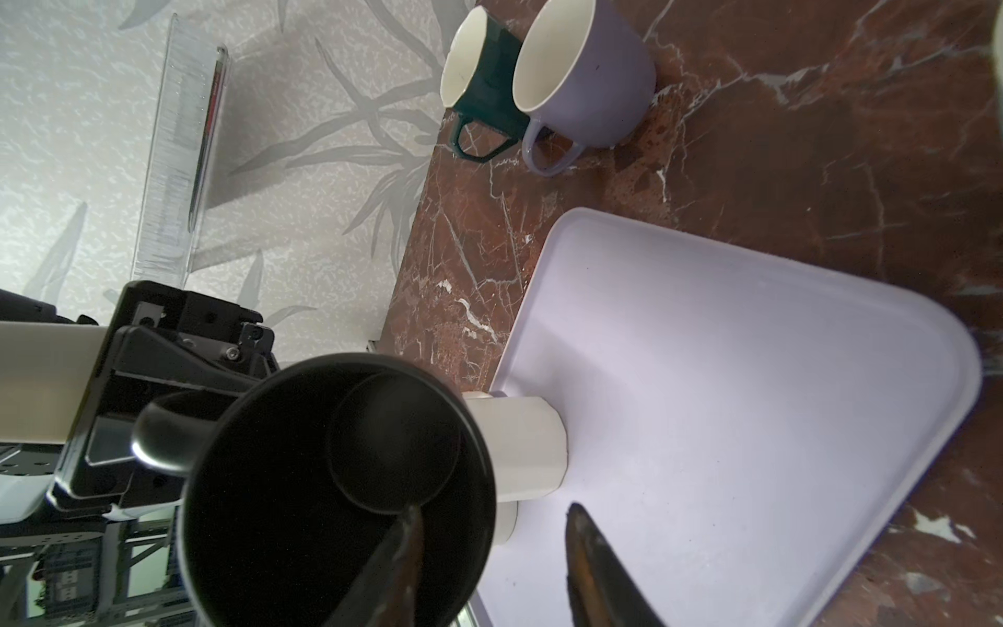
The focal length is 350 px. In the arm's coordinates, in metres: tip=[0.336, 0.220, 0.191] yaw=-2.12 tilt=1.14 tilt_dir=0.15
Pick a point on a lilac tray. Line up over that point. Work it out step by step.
Lilac tray: pixel (760, 390)
Where the gripper would land: (492, 516)
Error right in the picture ≈ 0.011 m
Error up in the picture ≈ 0.043 m
Picture right, in the arm's axes = (cos(yaw), sin(yaw)) = (cos(-2.12), sin(-2.12)) = (-0.522, -0.853)
Picture up, in the arm's axes = (-sin(yaw), cos(yaw)) = (0.853, -0.522)
Move = error right × picture right + error up × picture up = 0.011 × (-0.522, -0.853) + 0.043 × (0.853, -0.522) = (0.031, -0.032) m
Goal = tip + move = (0.336, 0.220) + (0.031, -0.032) = (0.367, 0.188) m
Length of the move = √(0.031² + (-0.032)²) = 0.045 m
Lined up before moving (within 0.02 m)? 0.045 ≥ 0.02, so no
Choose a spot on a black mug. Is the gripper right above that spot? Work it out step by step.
Black mug: pixel (263, 573)
Where the gripper would land: (492, 516)
Error right in the picture ≈ -0.048 m
Error up in the picture ≈ -0.017 m
Picture right, in the arm's axes = (cos(yaw), sin(yaw)) = (cos(-2.12), sin(-2.12)) = (-0.522, -0.853)
Picture up, in the arm's axes = (-sin(yaw), cos(yaw)) = (0.853, -0.522)
Move = error right × picture right + error up × picture up = -0.048 × (-0.522, -0.853) + (-0.017) × (0.853, -0.522) = (0.011, 0.050) m
Goal = tip + move = (0.336, 0.220) + (0.011, 0.050) = (0.347, 0.270) m
Length of the move = √(0.011² + 0.050²) = 0.051 m
Lined up (within 0.02 m)? 0.051 ≥ 0.02, so no
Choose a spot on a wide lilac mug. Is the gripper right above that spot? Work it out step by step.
Wide lilac mug: pixel (583, 81)
Where the gripper would land: (492, 516)
Error right in the picture ≈ -0.033 m, after correcting for the viewing angle (in raw pixels, the point is right of the landing spot)
Error up in the picture ≈ 0.245 m
Picture right, in the arm's axes = (cos(yaw), sin(yaw)) = (cos(-2.12), sin(-2.12)) = (-0.522, -0.853)
Picture up, in the arm's axes = (-sin(yaw), cos(yaw)) = (0.853, -0.522)
Move = error right × picture right + error up × picture up = -0.033 × (-0.522, -0.853) + 0.245 × (0.853, -0.522) = (0.226, -0.100) m
Goal = tip + move = (0.336, 0.220) + (0.226, -0.100) = (0.562, 0.120) m
Length of the move = √(0.226² + (-0.100)²) = 0.247 m
Lined up (within 0.02 m)? 0.247 ≥ 0.02, so no
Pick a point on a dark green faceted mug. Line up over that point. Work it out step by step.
Dark green faceted mug: pixel (475, 90)
Where the gripper would land: (492, 516)
Error right in the picture ≈ -0.125 m
Error up in the picture ≈ 0.301 m
Picture right, in the arm's axes = (cos(yaw), sin(yaw)) = (cos(-2.12), sin(-2.12)) = (-0.522, -0.853)
Picture up, in the arm's axes = (-sin(yaw), cos(yaw)) = (0.853, -0.522)
Move = error right × picture right + error up × picture up = -0.125 × (-0.522, -0.853) + 0.301 × (0.853, -0.522) = (0.322, -0.050) m
Goal = tip + move = (0.336, 0.220) + (0.322, -0.050) = (0.658, 0.170) m
Length of the move = √(0.322² + (-0.050)²) = 0.326 m
Lined up before moving (within 0.02 m)? 0.326 ≥ 0.02, so no
